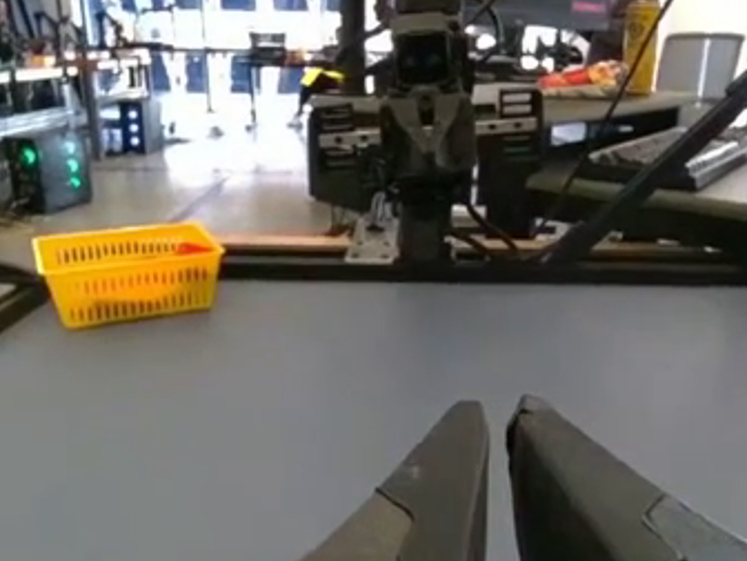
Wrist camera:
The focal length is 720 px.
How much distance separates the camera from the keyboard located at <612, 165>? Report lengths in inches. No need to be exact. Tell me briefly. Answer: Close to 36 inches.
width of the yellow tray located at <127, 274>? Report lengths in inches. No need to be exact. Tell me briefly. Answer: 5 inches
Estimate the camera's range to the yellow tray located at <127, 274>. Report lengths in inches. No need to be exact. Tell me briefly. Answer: 24 inches or so.
